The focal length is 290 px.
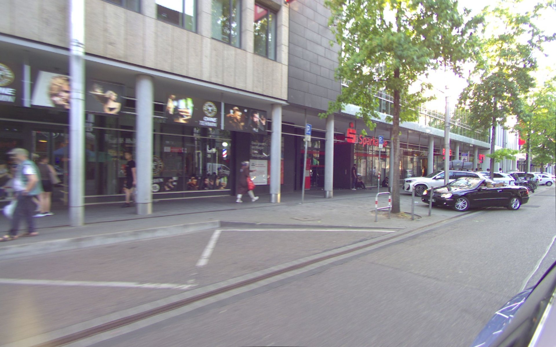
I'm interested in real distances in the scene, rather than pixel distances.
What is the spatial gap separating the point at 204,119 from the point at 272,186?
3807 millimetres

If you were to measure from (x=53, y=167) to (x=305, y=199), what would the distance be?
880cm

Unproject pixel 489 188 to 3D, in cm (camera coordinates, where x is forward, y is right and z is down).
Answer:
(1180, 882, 73)

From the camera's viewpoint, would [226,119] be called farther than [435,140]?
No

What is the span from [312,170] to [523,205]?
12673mm

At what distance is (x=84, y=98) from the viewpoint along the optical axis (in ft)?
23.5

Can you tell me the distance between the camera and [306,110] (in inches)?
519

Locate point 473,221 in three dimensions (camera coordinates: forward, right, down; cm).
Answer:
(884, 611, 151)

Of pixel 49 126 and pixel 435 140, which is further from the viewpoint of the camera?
pixel 435 140

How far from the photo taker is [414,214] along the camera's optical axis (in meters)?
10.0

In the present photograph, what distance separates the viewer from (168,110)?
8611mm

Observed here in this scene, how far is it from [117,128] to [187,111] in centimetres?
336

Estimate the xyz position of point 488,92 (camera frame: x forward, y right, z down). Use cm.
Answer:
(1879, 1399, -489)

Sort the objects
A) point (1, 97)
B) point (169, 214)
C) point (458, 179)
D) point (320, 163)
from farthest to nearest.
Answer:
point (320, 163) > point (458, 179) > point (169, 214) > point (1, 97)

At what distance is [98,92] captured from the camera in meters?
7.41

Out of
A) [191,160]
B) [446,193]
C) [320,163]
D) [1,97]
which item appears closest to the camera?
[1,97]

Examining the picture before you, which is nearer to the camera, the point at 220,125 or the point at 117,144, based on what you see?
the point at 220,125

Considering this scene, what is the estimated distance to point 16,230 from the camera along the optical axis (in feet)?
17.0

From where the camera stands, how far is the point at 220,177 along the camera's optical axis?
44.3 ft

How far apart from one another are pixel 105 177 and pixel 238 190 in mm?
4808

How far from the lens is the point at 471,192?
38.3 feet

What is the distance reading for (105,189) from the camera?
10331mm

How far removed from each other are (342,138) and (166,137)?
10266mm
